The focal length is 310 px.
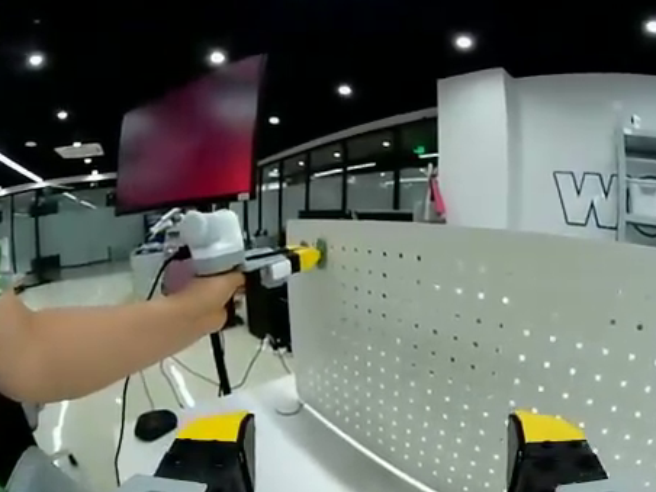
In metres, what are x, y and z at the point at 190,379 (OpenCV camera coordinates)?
(-1.114, 0.994, 2.065)

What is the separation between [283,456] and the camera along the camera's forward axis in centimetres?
41.5

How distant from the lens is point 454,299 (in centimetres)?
28.2

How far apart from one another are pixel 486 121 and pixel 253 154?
7.885 feet

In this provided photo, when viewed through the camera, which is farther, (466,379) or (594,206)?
(594,206)

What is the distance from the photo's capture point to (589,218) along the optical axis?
5.919ft

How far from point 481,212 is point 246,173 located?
2290 mm

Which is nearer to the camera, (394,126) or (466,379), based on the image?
(466,379)

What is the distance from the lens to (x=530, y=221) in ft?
7.399

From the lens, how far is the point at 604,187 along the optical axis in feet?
5.505

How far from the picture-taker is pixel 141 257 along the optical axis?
142.05 inches

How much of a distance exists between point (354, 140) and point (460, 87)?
2395 mm

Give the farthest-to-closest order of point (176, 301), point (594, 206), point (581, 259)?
point (594, 206), point (176, 301), point (581, 259)

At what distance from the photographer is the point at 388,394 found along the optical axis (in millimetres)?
368

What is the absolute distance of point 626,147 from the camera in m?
1.298

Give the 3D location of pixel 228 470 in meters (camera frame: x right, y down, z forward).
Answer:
(-0.032, 0.063, 0.067)

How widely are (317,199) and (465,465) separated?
516.1 cm
